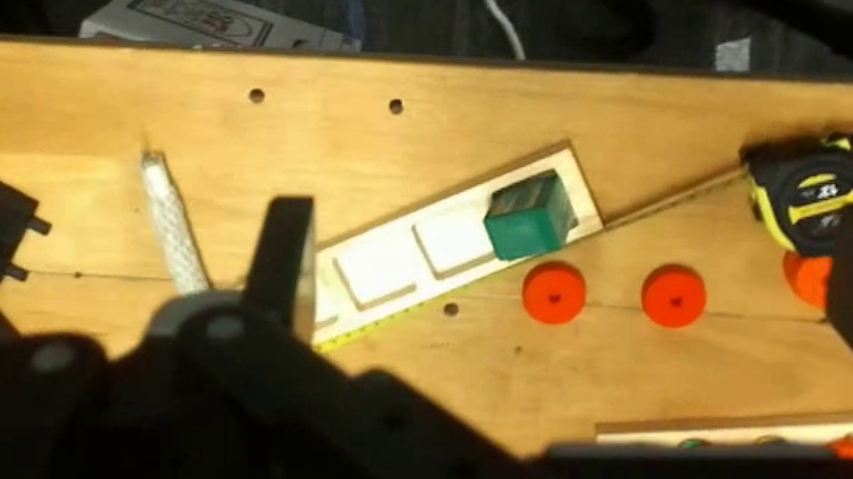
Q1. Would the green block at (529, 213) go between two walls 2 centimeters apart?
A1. No

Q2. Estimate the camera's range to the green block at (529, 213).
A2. 51.7 centimeters

